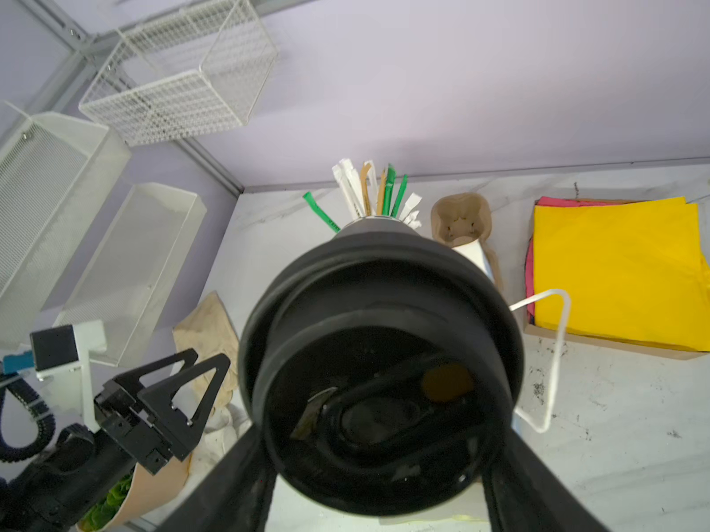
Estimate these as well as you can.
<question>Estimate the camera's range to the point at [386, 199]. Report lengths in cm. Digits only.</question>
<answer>46.3</answer>
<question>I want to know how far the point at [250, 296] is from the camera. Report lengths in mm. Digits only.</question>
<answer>725</answer>
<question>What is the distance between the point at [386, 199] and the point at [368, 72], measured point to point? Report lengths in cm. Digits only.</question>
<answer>21.3</answer>
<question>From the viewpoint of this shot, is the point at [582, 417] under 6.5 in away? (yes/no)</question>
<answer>No</answer>
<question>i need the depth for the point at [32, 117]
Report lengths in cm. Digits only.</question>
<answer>51.1</answer>
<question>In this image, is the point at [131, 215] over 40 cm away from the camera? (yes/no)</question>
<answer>Yes</answer>
